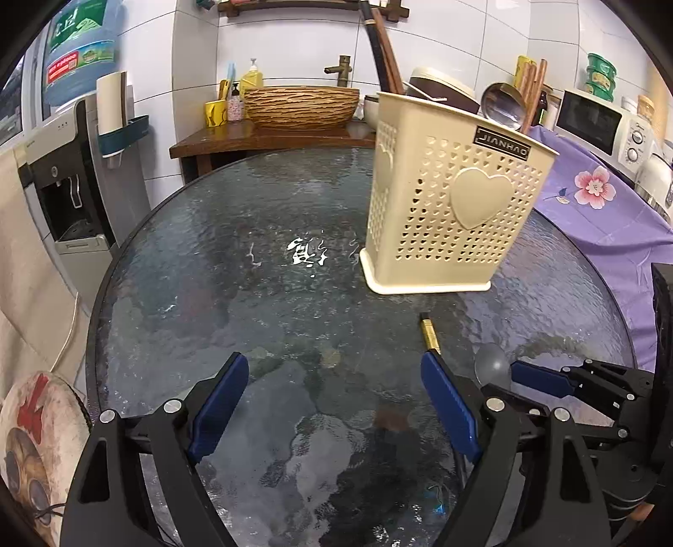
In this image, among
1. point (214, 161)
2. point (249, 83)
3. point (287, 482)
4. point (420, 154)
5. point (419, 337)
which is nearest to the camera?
point (287, 482)

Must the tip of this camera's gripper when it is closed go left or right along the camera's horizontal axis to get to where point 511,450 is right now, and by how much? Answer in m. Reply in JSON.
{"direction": "right", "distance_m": 0.048}

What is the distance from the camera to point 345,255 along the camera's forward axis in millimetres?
257

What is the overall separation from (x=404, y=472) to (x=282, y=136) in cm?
74.7

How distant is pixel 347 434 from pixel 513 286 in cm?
24.3

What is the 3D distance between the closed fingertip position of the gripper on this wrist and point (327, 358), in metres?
0.046

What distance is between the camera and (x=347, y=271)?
24.1 cm

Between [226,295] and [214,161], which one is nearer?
[226,295]

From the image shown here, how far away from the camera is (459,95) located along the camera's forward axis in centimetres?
70.2

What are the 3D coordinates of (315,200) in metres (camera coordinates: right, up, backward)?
(-0.029, 0.114, -0.343)

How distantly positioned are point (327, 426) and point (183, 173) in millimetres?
891

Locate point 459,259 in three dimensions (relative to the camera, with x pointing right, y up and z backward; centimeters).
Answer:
(10.5, 2.0, -20.2)

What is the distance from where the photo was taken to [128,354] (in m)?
0.150

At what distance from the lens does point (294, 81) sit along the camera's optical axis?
0.836m

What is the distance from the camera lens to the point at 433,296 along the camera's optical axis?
225 mm

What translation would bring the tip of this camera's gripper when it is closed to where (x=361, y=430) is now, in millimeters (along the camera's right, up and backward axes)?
(15, -54, -7)

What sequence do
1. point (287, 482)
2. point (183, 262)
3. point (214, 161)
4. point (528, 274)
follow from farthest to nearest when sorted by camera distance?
point (214, 161) > point (528, 274) > point (183, 262) > point (287, 482)

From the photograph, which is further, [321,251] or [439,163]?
[321,251]

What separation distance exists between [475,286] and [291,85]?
3.402ft

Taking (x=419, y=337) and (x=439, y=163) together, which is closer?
(x=439, y=163)

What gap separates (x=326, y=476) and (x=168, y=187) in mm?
958

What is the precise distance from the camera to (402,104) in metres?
0.117

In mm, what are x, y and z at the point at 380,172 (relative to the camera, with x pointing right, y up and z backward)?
(33, 84, -180)

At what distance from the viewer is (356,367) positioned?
6.67 inches

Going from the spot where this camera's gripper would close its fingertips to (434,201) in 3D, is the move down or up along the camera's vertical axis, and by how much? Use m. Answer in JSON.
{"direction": "up", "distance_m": 0.089}

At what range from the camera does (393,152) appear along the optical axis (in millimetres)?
147

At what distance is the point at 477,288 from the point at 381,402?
15.4cm
